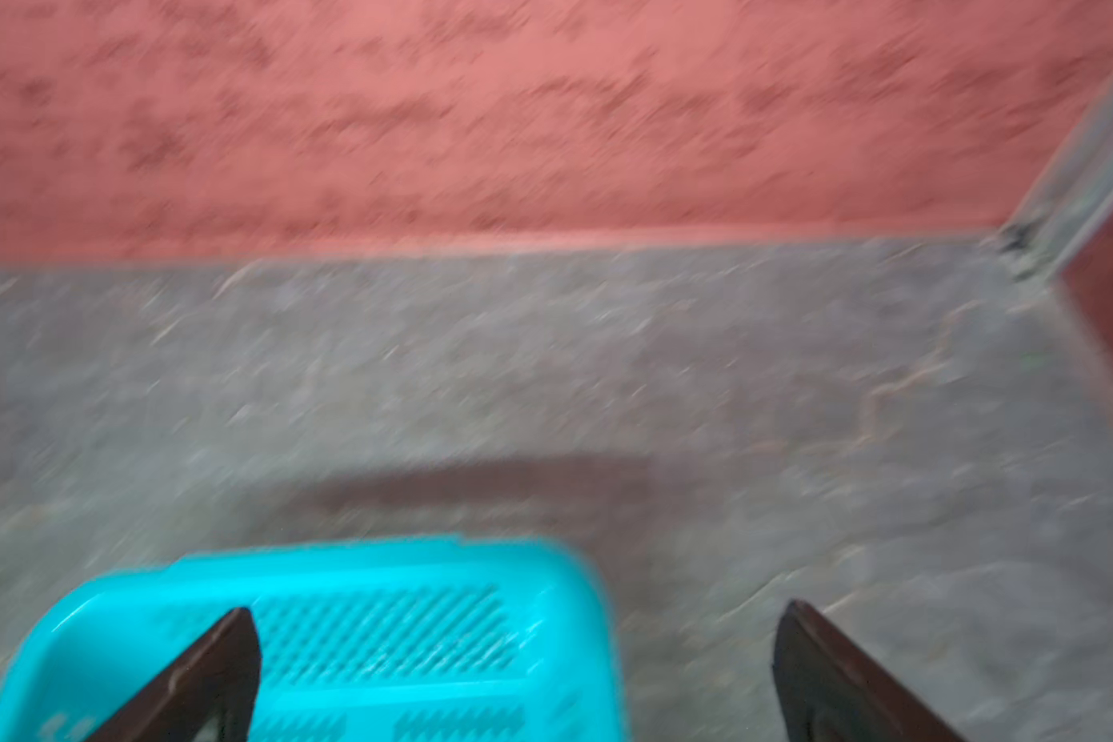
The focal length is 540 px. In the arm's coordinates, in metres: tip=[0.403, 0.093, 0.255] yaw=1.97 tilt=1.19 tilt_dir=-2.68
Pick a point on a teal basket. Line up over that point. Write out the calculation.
Teal basket: at (441, 686)
Where the gripper would land: (568, 739)
Error right in the image ≈ -0.075 m
Error up in the image ≈ 0.033 m
Image right, in the arm's axes = (cos(yaw), sin(yaw)) = (cos(1.97), sin(1.97)) = (-0.389, 0.921)
Image up, in the arm's axes = (-sin(yaw), cos(yaw)) = (-0.921, -0.389)
Move = error right · image right + error up · image up = -0.075 · (-0.389, 0.921) + 0.033 · (-0.921, -0.389) = (-0.001, -0.082) m
Goal = tip + move = (0.403, 0.093) + (-0.001, -0.082) = (0.402, 0.011) m
Distance to move = √((-0.001)² + (-0.082)²) = 0.082 m
Lined up before moving (within 0.02 m)? 0.082 ≥ 0.02, so no
